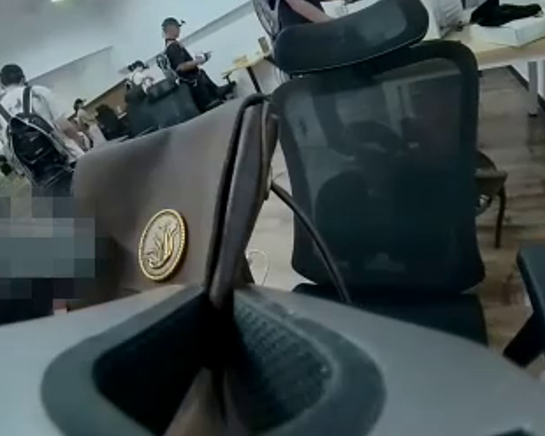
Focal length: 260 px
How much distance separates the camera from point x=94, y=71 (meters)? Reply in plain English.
Point x=94, y=71 appears at a camera distance of 3.755 meters.

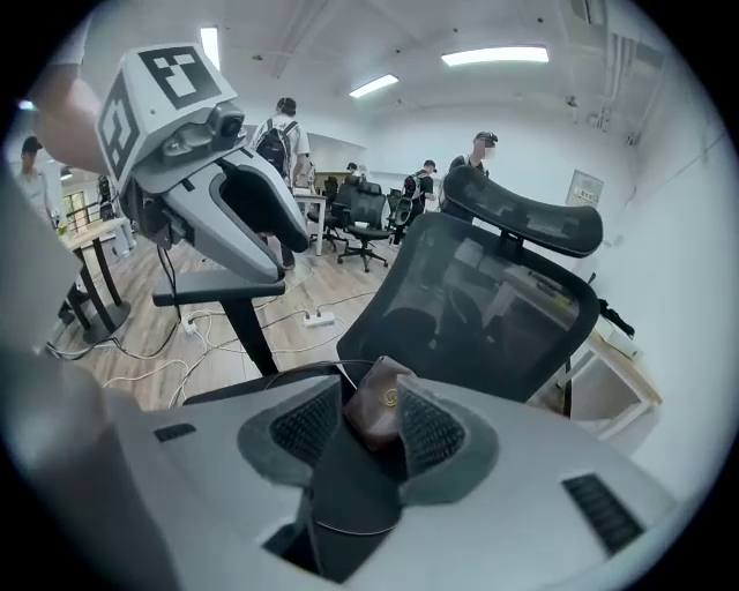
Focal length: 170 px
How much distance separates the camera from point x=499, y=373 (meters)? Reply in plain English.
Point x=499, y=373 appears at a camera distance of 0.290 meters.

